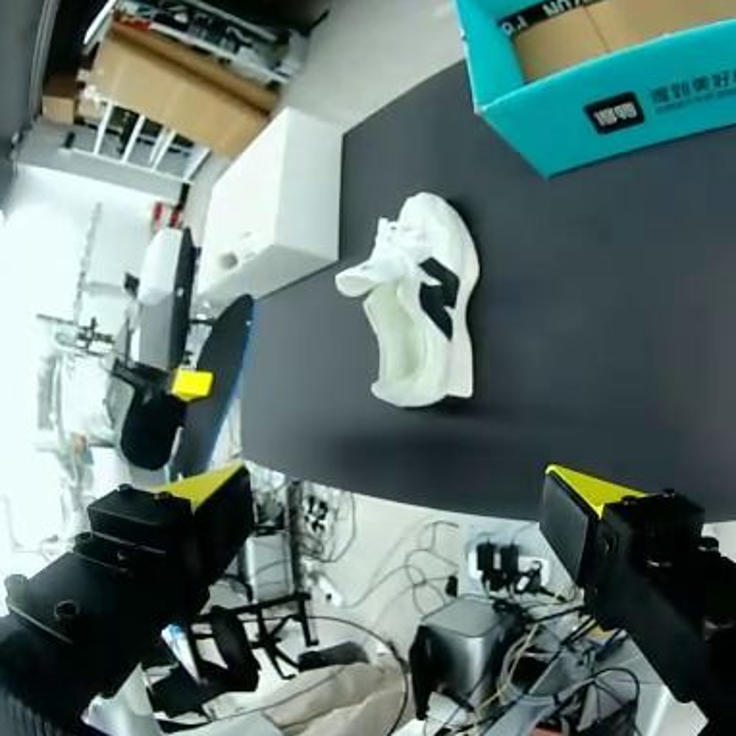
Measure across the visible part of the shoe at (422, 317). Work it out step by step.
Actual span ~ 23.1 cm
Opposite edges: (391, 221), (448, 393)
Apparent span = sqrt((448 - 391)**2 + (393 - 221)**2) = 181 px
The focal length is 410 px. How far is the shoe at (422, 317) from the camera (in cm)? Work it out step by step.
Depth = focal length * actual span / apparent span = 410 * 23.1 / 181 = 52.3 cm
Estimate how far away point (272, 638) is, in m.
1.86
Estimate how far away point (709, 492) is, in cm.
28.9
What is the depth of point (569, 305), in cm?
42.9
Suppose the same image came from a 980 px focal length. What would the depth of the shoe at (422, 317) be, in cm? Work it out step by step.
Depth = focal length * actual span / apparent span = 980 * 23.1 / 181 = 125.1 cm
